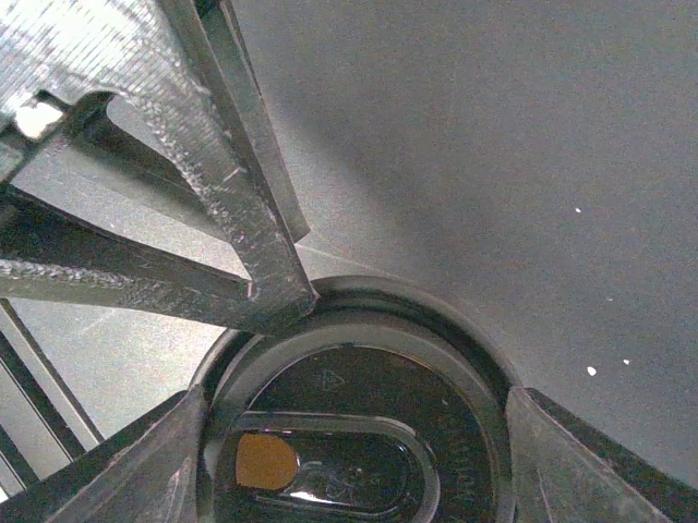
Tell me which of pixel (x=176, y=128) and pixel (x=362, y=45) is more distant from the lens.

pixel (x=362, y=45)

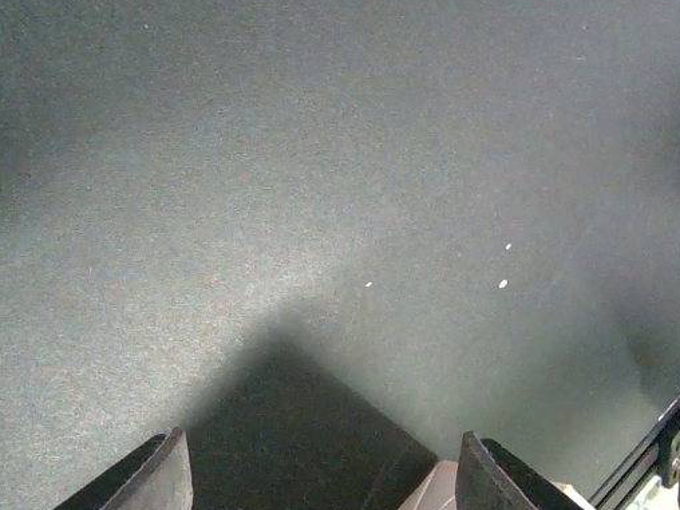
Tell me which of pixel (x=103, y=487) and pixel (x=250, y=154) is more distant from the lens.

pixel (x=250, y=154)

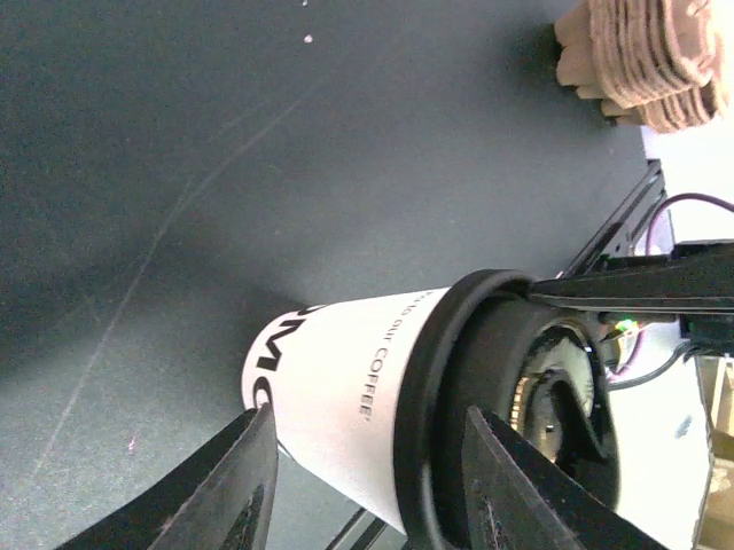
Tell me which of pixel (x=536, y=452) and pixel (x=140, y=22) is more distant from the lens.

pixel (x=140, y=22)

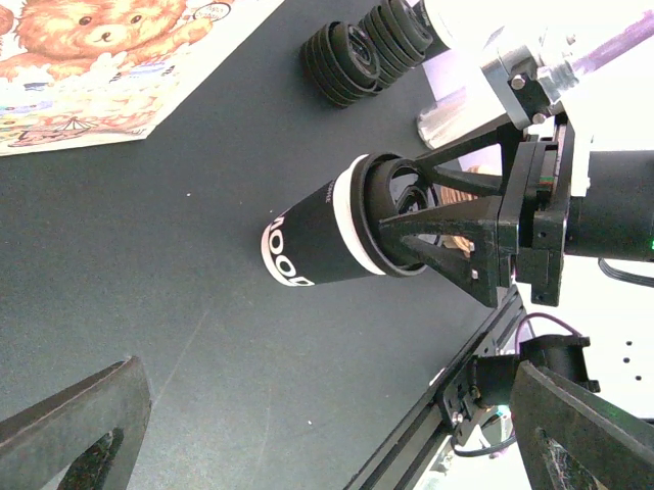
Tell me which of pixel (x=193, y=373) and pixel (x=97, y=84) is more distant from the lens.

pixel (x=193, y=373)

